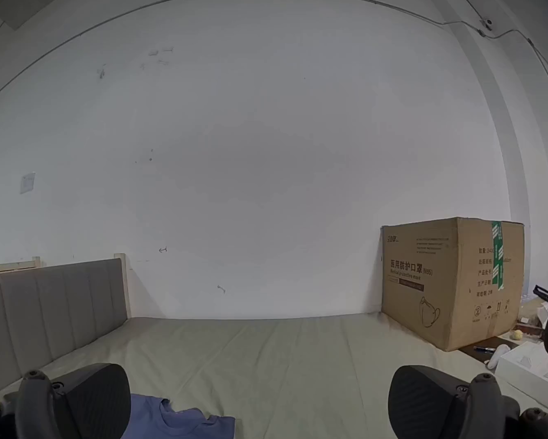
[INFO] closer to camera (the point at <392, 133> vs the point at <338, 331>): The point at <338, 331>.
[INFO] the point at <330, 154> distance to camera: 1.30 m.
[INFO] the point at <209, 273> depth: 1.20 m.
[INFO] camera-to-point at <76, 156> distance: 1.24 m.
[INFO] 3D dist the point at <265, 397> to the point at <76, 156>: 1.84 m.
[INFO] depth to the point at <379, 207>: 1.28 m.
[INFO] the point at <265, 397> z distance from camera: 0.48 m.
